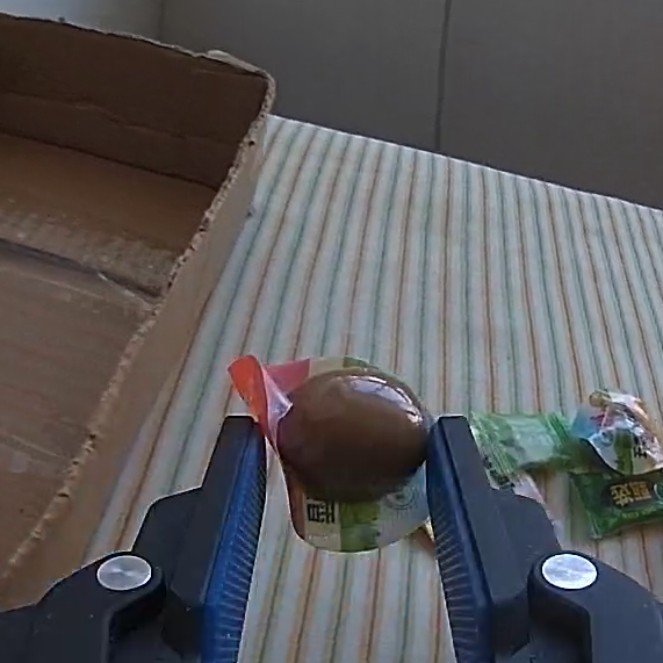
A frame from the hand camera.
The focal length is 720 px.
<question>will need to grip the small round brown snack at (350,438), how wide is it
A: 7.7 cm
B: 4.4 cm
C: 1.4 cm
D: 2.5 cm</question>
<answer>D</answer>
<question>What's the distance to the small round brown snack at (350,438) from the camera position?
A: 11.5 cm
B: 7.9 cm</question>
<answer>A</answer>
